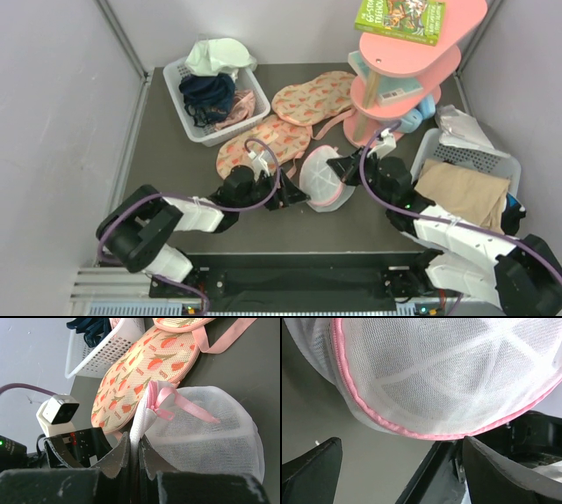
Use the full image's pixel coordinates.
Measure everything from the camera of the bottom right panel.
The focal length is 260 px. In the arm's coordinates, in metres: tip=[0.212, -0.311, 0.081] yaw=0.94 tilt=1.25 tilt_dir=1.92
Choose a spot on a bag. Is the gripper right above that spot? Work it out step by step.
Bag: at (448, 338)
Spot straight below the gripper: (316, 437)
Gap right in the image ≈ -0.009 m (as if seen from straight overhead; perspective puts the point's pixel right of the landing spot)
Gap up in the image ≈ 0.053 m
Image right, in the arm's axes = (cos(yaw), sin(yaw)) = (cos(0.94), sin(0.94)) = (0.590, 0.808)
Image up, in the arm's axes = (-sin(yaw), cos(yaw)) = (-0.808, 0.590)
Move = gap right × image right + gap up × image up = -0.009 × (0.590, 0.808) + 0.053 × (-0.808, 0.590) = (-0.048, 0.024) m
New position = tip + move = (0.212, -0.311) + (-0.048, 0.024) = (0.164, -0.287) m
Distance to move = √((-0.048)² + 0.024²) = 0.054 m
Lined up (within 0.02 m)? 0.054 ≥ 0.02, so no
